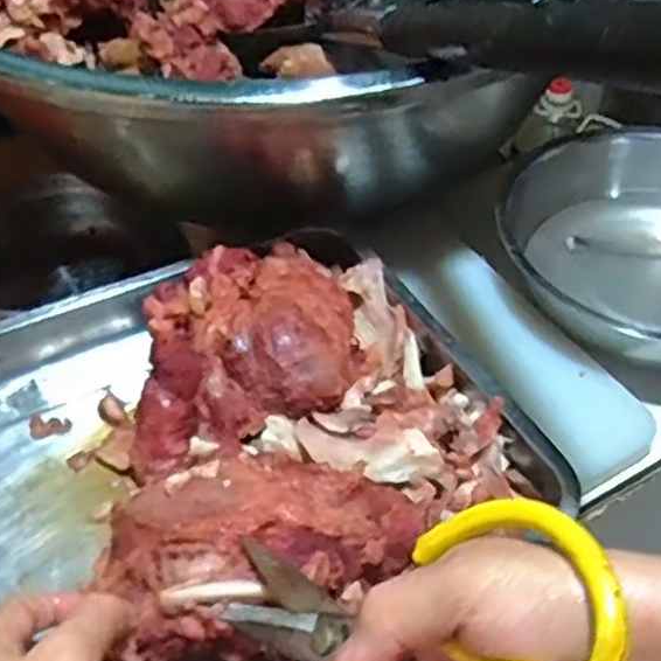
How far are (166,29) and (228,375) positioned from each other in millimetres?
419

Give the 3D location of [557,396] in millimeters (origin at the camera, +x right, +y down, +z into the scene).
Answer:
(181, 53, 630)

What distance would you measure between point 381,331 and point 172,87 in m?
0.228

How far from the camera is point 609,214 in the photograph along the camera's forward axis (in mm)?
746

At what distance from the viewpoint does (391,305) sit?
62.1 centimetres

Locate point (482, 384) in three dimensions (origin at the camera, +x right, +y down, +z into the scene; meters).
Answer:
(0.105, 0.038, 0.551)

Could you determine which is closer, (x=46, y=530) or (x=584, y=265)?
(x=46, y=530)

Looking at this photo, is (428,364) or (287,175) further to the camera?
(287,175)

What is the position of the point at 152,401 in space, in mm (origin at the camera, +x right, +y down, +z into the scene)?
(-115, 47, 541)

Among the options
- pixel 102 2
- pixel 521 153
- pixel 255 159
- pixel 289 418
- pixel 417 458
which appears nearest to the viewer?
pixel 417 458

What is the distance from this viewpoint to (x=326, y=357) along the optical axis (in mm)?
559

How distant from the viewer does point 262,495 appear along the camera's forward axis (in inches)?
17.07

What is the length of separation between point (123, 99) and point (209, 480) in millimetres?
258

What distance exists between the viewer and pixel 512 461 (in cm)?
53.2

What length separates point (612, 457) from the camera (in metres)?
0.607

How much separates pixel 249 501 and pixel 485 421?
170mm

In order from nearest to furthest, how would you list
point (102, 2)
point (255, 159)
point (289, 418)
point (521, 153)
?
1. point (289, 418)
2. point (255, 159)
3. point (102, 2)
4. point (521, 153)

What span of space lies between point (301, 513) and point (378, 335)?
222mm

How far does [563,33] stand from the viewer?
1.142 feet

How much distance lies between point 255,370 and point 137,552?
15.5cm

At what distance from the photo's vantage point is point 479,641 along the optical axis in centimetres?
25.3

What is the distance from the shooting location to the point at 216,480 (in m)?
0.448

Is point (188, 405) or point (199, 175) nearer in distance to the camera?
point (188, 405)
